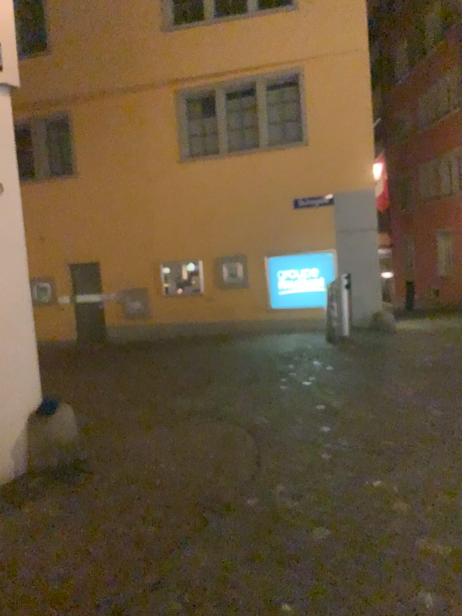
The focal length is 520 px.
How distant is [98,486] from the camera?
376 cm

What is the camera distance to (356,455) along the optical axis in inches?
158

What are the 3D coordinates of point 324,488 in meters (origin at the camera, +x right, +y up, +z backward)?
(0.63, -1.25, -3.48)

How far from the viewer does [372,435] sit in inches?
173

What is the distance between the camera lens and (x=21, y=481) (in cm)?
389

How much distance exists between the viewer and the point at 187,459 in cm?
418

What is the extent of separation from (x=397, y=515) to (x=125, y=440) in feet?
8.23

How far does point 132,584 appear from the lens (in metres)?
2.63

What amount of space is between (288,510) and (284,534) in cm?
29

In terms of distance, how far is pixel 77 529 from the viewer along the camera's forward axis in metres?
3.19

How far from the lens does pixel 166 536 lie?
3043mm

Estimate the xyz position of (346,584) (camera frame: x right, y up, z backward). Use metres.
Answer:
(0.55, -1.33, -2.44)

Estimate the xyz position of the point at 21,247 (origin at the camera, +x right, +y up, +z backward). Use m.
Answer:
(-1.62, 0.42, -4.05)

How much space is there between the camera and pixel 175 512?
3324 millimetres

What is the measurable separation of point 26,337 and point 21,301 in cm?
29

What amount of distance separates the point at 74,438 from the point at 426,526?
8.90 feet
